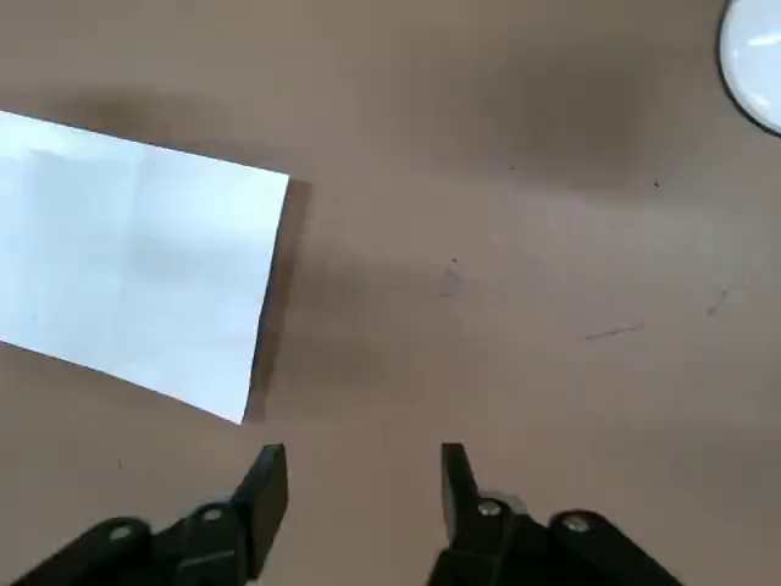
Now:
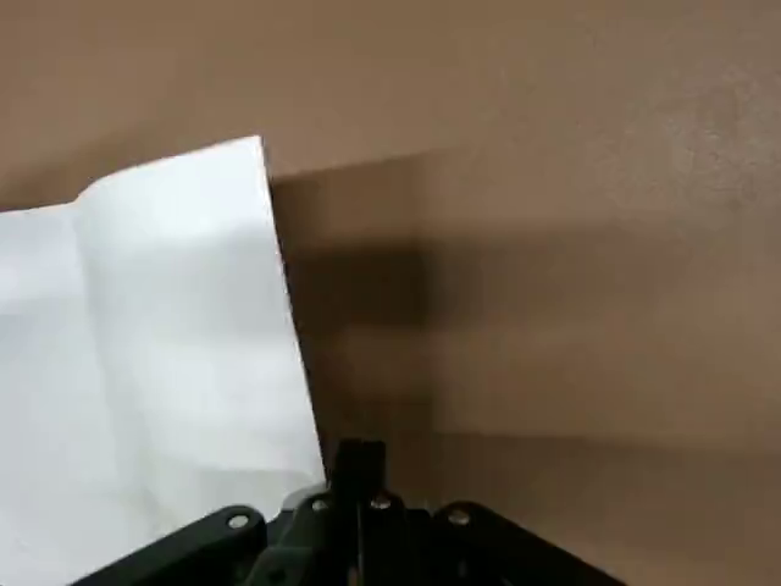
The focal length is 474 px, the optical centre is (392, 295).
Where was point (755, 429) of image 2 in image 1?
[393, 314]
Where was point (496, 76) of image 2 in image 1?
[347, 170]
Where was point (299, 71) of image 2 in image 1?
[277, 137]
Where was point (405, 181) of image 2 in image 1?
[305, 195]
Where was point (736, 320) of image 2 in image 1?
[397, 277]
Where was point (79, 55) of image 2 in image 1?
[171, 81]
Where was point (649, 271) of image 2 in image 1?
[377, 254]
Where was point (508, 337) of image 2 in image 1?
[325, 264]
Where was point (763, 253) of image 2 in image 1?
[408, 257]
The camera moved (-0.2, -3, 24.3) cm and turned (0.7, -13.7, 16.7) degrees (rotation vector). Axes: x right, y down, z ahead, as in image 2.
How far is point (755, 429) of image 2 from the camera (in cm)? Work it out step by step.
Same point in image 1: (393, 314)
Lens distortion: small
Without the rotation = (393, 314) rotated by (-0.7, 13.7, -16.7) degrees = (514, 302)
Parallax in x = 514 - 755 = -241 px
Pixels from centre = 514 - 392 = 122 px
Depth = (focal length * move right - pixels from centre * move ahead) / parallax = (474 * (-0.2) - 122 * 24.3) / (-241) = (-94.8 - 2964.6) / (-241) = -3059.4 / (-241) = 12.7 cm
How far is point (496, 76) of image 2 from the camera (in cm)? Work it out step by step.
Same point in image 1: (347, 170)
Lens distortion: small
Without the rotation = (347, 170) rotated by (-0.7, 13.7, -16.7) degrees = (426, 178)
Parallax in y = 178 - 76 = 102 px
Pixels from centre = 178 - 295 = -117 px
Depth = (focal length * move down - pixels from centre * move ahead) / parallax = (474 * (-3) - (-117) * 24.3) / 102 = (-1422 - (-2843.1)) / 102 = 1421.1 / 102 = 13.9 cm
